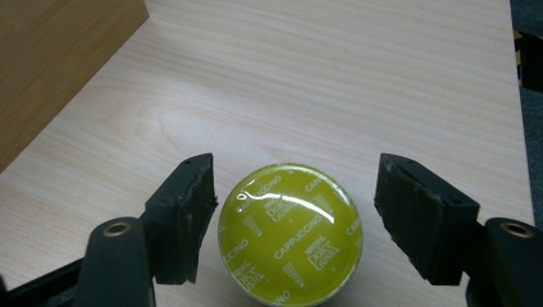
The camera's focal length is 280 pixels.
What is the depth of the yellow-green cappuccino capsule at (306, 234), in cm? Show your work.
Real size ≈ 4.4 cm
Opposite edges: (219, 234), (361, 234)
Apparent size = 361 - 219 = 142 px
Distance from the camera = focal length * real size / apparent size = 280 * 4.4 / 142 = 8.7 cm
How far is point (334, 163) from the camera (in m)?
0.157
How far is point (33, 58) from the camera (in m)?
0.146
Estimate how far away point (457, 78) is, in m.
0.193
